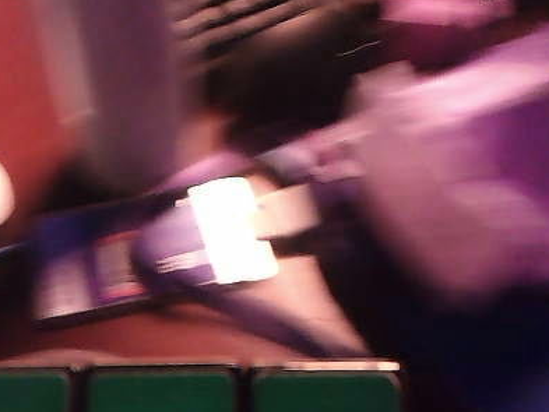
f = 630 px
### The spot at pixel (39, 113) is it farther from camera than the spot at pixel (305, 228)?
yes

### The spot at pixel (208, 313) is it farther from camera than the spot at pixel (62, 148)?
no

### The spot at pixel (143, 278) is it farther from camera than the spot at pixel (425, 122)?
yes

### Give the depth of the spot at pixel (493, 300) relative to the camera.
Approximately 29.2 cm.

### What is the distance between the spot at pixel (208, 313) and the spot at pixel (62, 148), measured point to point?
roughly 13.7 cm

